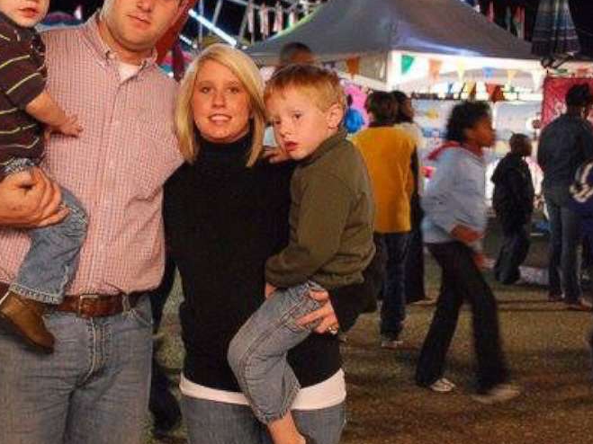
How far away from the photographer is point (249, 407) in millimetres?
2162

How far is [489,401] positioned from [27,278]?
3.65 m

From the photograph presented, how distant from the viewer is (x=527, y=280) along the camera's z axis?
902 centimetres

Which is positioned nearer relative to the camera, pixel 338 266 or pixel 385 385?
pixel 338 266

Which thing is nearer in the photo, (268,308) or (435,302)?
(268,308)

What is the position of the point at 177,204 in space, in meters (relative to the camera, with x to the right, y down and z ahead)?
(-0.28, -0.04, 2.12)

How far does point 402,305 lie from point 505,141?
315 inches

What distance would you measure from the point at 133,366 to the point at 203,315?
0.20m

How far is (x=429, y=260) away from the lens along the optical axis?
10.5m

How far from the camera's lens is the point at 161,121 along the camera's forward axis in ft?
6.91

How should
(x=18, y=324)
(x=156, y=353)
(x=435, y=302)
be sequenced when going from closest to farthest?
(x=18, y=324)
(x=156, y=353)
(x=435, y=302)

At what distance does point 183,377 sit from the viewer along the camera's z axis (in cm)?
227

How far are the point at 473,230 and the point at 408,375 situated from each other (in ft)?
3.36

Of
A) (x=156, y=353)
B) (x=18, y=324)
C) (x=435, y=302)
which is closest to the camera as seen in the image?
(x=18, y=324)

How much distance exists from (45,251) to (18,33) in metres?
0.48

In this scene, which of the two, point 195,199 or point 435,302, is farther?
point 435,302

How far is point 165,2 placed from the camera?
6.82ft

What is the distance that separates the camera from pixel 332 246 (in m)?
2.02

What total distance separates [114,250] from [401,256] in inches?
173

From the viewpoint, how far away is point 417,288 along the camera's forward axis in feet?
24.5

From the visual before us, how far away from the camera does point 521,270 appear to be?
9.48m

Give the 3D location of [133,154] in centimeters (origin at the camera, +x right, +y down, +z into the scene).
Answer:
(-37, -15, 204)

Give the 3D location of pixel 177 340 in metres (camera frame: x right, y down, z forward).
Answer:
(-0.79, 0.78, 6.08)
